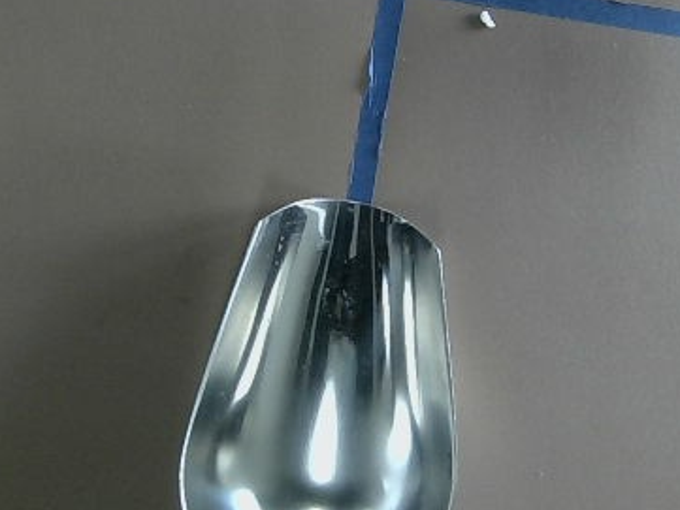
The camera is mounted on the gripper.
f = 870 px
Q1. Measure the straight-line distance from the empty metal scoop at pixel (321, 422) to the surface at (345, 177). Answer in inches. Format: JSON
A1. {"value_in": 3.7}

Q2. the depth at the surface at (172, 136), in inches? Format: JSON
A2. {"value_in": 13.5}

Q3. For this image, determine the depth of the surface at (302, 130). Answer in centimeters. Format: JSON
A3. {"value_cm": 34.3}

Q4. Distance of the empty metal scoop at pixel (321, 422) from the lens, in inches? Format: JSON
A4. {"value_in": 12.8}

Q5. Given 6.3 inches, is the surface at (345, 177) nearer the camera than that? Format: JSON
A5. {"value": false}

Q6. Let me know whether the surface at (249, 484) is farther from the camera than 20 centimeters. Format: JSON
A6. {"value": true}

